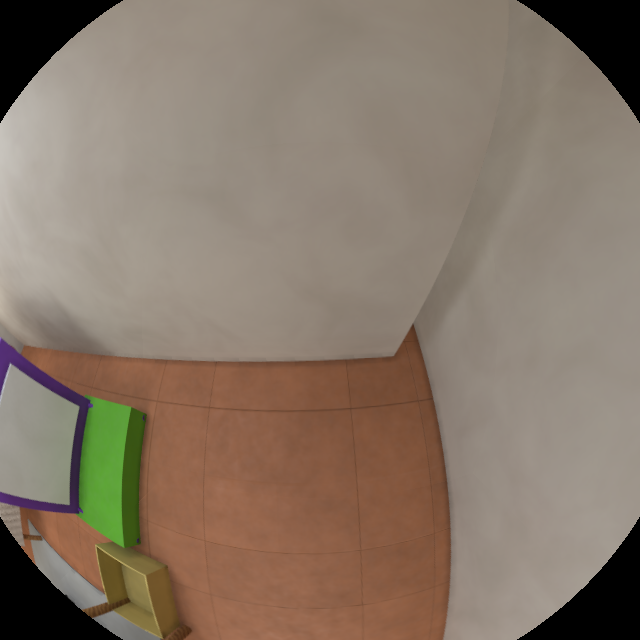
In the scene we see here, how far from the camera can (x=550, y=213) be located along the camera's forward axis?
352mm

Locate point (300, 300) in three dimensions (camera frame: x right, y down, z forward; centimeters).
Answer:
(-7.6, -7.6, 87.4)

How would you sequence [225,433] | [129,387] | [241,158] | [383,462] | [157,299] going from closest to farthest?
[241,158]
[157,299]
[383,462]
[225,433]
[129,387]

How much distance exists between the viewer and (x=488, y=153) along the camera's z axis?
526 mm

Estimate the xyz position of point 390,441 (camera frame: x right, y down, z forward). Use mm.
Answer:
(371, 639, 1034)

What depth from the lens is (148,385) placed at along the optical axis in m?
1.171

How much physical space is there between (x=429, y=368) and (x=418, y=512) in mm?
841

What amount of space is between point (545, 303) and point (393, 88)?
697mm

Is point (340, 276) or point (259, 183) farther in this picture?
point (340, 276)

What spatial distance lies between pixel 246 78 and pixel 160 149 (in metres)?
0.276

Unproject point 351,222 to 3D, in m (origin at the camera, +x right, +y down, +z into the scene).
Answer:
(0.090, -0.278, 0.602)

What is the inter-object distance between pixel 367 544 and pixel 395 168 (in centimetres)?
150.5

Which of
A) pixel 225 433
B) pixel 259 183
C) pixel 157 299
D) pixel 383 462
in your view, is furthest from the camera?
pixel 225 433

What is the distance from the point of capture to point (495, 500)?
0.490m

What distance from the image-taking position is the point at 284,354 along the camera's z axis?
1.240 metres

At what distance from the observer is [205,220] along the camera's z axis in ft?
1.826

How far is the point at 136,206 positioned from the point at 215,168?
298mm

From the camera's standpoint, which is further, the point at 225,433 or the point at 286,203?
the point at 225,433

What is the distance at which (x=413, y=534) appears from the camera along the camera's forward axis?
71.0cm

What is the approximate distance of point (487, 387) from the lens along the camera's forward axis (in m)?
0.706

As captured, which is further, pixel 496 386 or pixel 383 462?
pixel 383 462

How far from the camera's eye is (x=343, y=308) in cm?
92.6

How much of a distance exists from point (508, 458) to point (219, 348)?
1.448 m
